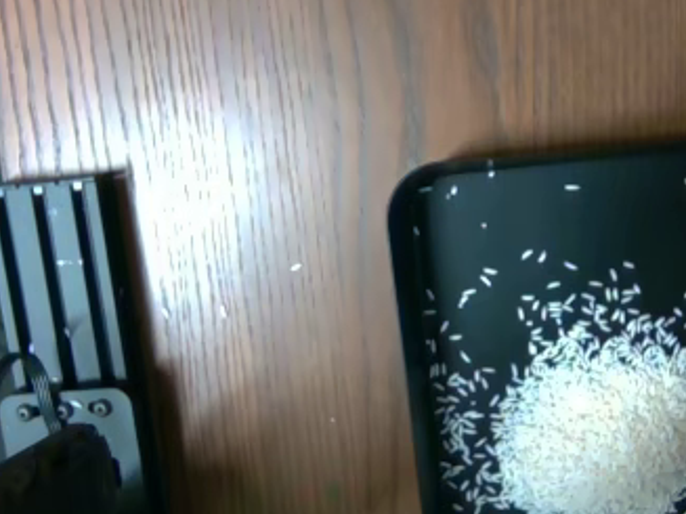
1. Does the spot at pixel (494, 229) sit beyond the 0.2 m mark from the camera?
yes
